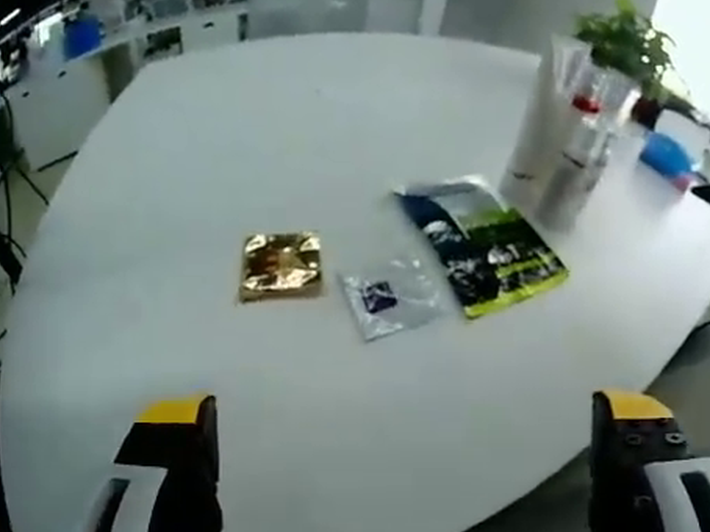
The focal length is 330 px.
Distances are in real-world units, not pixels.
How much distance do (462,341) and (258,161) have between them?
0.924 ft

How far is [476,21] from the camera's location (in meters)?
2.371

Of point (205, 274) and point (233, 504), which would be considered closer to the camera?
point (233, 504)

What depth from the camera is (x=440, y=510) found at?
0.475 ft

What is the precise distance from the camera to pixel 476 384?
0.196 meters

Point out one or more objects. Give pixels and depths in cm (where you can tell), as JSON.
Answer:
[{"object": "white tabletop", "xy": [207, 185], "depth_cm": 32.0}, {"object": "small clear packet", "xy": [387, 299]}, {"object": "gold foil sachet", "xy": [279, 265], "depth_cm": 25.5}]

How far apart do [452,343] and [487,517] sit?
12.1 cm

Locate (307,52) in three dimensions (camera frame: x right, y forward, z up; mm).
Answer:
(-133, 691, 522)

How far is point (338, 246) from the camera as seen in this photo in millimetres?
270

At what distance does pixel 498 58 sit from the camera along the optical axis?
0.842 metres

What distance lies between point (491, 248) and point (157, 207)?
13.02 inches

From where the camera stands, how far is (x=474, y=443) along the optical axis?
17.1 centimetres

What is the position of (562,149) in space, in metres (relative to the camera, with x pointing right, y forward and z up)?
(0.196, 0.258, 0.112)

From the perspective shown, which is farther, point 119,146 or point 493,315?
point 119,146

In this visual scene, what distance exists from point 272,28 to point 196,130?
809 millimetres

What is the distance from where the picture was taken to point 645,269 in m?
0.266

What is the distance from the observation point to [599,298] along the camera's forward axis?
24.1 cm

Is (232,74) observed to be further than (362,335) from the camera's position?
Yes
